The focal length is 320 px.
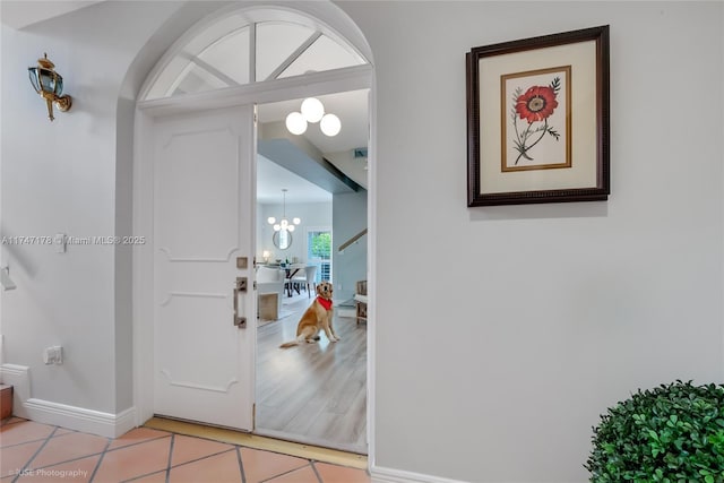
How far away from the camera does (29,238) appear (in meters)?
2.24

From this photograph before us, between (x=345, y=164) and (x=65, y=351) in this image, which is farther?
(x=345, y=164)

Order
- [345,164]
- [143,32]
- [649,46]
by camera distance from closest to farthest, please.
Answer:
[649,46]
[143,32]
[345,164]

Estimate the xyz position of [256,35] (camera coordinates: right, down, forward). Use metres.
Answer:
(-0.67, -1.30, 2.01)

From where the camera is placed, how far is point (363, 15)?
5.29 feet

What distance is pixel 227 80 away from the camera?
204 cm

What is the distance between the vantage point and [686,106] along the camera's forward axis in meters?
1.27

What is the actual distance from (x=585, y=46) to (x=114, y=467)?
10.1 ft

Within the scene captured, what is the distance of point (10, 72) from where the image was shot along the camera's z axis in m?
2.30

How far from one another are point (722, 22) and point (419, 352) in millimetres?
1812

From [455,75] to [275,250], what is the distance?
1020 centimetres

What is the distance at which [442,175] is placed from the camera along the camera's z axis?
1.52m

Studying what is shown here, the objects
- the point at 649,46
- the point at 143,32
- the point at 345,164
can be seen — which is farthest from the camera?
the point at 345,164

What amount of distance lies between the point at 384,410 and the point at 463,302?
26.3 inches

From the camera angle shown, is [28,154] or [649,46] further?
[28,154]

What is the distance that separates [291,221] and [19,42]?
8.53 m

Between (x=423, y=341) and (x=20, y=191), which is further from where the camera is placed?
(x=20, y=191)

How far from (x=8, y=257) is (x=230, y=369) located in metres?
1.85

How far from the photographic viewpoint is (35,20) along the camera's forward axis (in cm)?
221

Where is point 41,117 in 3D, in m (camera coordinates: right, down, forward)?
(-2.23, -0.87, 2.21)

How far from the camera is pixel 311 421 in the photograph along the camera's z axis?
2.20 meters

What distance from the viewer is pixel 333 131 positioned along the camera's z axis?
3180 mm

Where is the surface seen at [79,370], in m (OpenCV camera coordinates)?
(-1.87, 0.85, 2.11)
